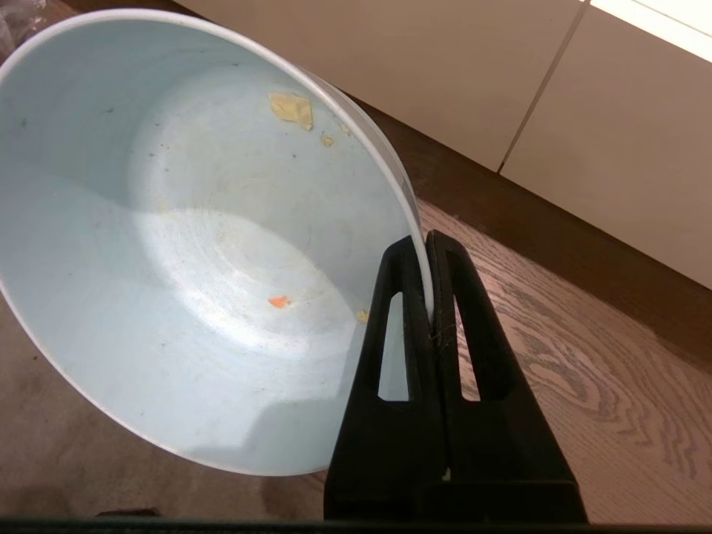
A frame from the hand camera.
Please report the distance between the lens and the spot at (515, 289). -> About 68.8 centimetres from the camera.
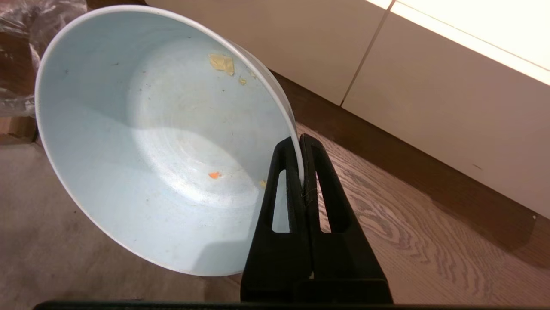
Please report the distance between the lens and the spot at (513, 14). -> About 34.1 centimetres from the camera.
